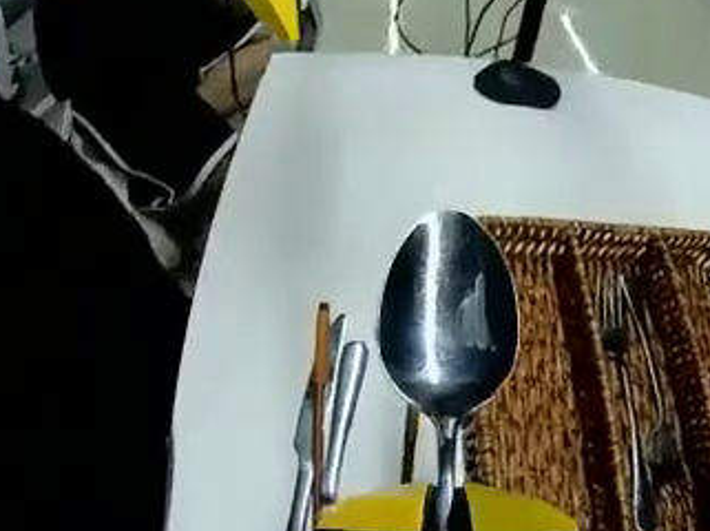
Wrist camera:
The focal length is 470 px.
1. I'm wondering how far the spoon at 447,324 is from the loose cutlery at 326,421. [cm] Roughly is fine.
20 cm
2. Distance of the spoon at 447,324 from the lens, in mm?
132 mm
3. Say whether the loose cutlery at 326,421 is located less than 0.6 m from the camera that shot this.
yes
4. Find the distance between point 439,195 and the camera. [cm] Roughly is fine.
41 cm
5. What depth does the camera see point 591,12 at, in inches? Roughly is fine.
94 in
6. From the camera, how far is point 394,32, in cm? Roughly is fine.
212 cm
